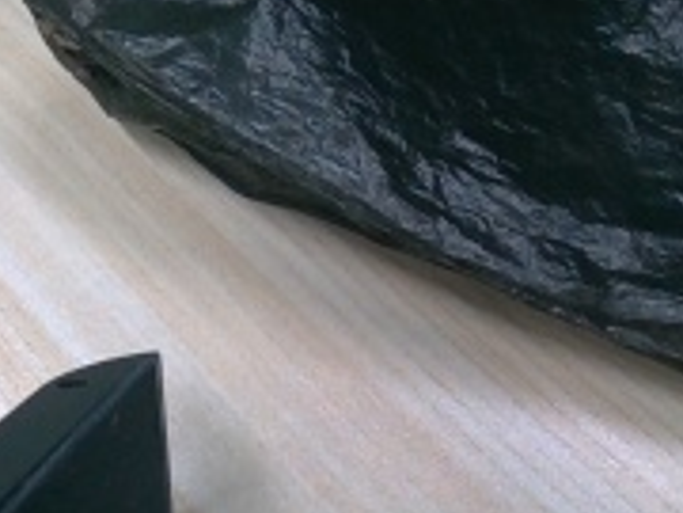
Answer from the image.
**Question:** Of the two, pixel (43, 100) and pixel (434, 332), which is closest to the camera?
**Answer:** pixel (434, 332)

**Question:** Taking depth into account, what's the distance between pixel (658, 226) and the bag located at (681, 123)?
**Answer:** 1.4 centimetres

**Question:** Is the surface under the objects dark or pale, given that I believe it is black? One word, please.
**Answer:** Pale

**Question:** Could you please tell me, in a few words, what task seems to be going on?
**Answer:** Possibly reaching for a plastic-wrapped item.

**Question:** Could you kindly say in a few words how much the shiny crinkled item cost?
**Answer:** Sorry, the photo can't tell.

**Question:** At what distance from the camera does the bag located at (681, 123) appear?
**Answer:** 9.8 centimetres

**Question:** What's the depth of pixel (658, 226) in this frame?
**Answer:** 9.3 centimetres

